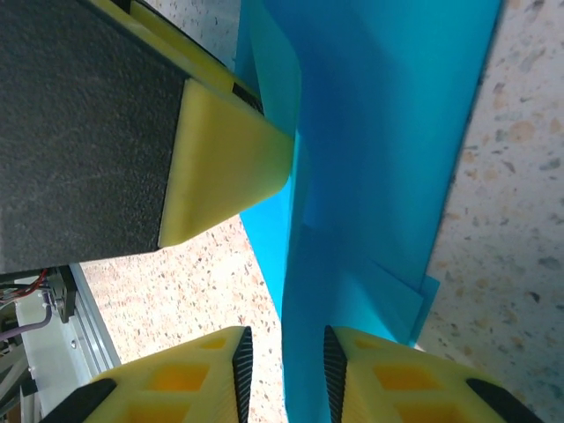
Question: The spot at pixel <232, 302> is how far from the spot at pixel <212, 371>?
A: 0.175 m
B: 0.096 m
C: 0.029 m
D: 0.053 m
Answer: B

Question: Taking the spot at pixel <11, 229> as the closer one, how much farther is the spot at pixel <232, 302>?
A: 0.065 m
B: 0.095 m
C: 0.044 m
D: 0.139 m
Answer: B

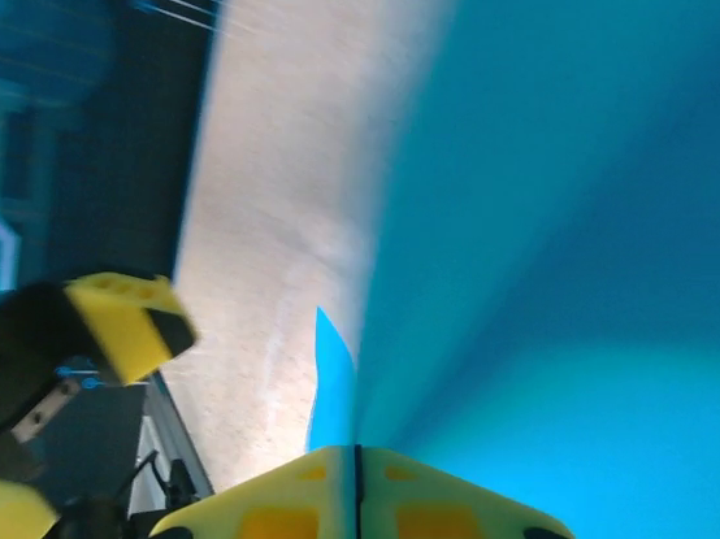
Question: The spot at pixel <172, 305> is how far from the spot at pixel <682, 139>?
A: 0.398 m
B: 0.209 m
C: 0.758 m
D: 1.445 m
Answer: B

